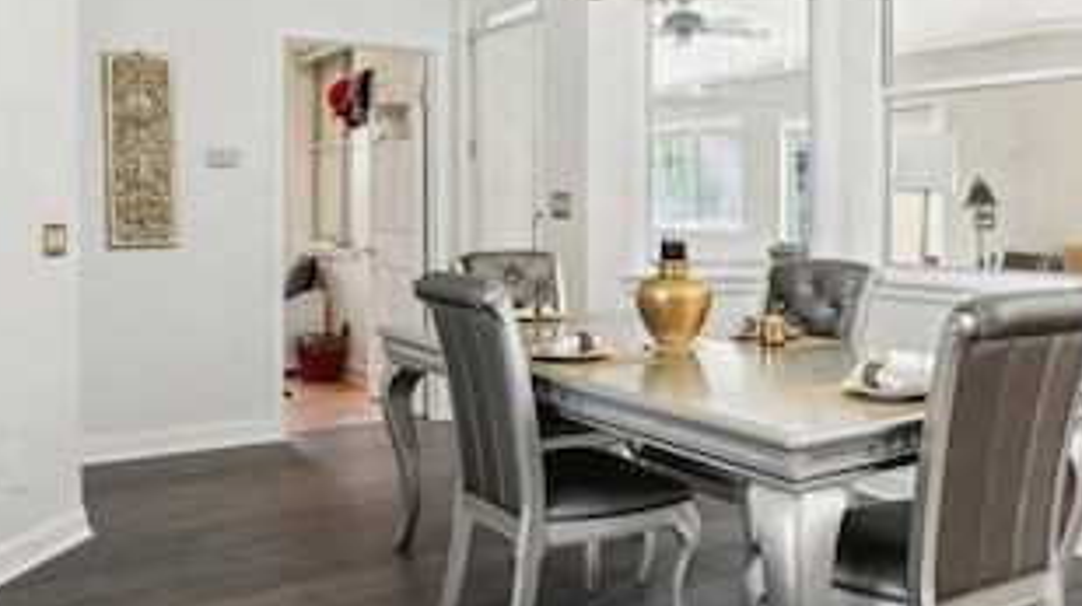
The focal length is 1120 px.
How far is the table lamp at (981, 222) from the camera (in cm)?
441.8
